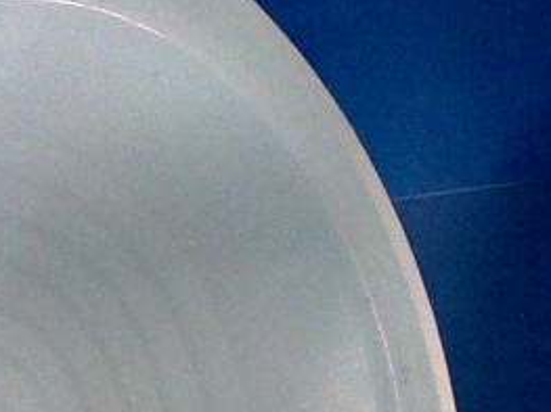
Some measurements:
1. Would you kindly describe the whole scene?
Part of a large, pale, round object, like a plate or shallow bowl, fills the left side of the view, with a raised rim and faint rings on its surface. Behind it is a plain deep blue surface with a thin, light line running from the rim toward the right. The picture is slightly grainy, and nothing else stands out.
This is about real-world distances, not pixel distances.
2. I'm wondering how far the spot at (447, 235) is from the spot at (547, 220). Tell me briefly.
Approximately 2.4 inches.
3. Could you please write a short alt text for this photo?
Pale round dish on a blue surface
4. dist the tray at (24, 350) to the spot at (237, 222)? Tell me briefly.
approx 1.8 inches
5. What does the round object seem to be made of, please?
It looks like smooth plastic, though a glazed material is also possible.
